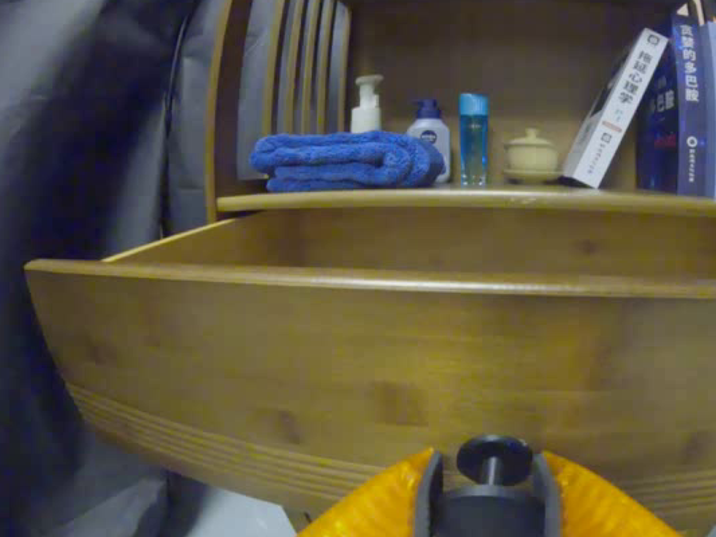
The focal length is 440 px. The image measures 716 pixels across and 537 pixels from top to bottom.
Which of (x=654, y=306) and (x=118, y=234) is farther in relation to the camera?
(x=118, y=234)

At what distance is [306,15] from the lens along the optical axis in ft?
1.68

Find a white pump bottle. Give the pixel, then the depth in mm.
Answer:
(367, 105), 609 mm

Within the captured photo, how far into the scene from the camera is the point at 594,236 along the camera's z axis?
34.3cm

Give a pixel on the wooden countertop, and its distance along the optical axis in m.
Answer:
(511,202), 0.311 m

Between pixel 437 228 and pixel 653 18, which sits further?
pixel 653 18

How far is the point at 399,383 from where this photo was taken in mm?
150

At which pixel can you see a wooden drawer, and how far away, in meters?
(511, 367), 0.135 meters

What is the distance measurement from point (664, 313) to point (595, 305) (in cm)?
2.4

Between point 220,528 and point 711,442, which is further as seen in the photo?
point 220,528

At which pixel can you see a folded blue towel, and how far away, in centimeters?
(345,159), 40.1 centimeters

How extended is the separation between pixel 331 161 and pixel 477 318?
1.013ft

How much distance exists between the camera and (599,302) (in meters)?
0.12

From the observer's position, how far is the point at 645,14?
496mm

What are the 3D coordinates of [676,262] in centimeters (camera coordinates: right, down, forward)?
(28.1, -1.0, 31.9)

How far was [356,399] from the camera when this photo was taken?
0.515ft

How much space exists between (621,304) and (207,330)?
0.510ft

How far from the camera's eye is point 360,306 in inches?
5.82

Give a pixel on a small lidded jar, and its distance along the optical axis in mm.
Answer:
[532,153], 516 mm

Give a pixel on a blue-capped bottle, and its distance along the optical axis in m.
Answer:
[429, 126], 0.586 m

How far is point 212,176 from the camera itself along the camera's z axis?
1.307ft

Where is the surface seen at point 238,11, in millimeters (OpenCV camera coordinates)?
(-150, -298, 371)

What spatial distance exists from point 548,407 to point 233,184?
0.38 m
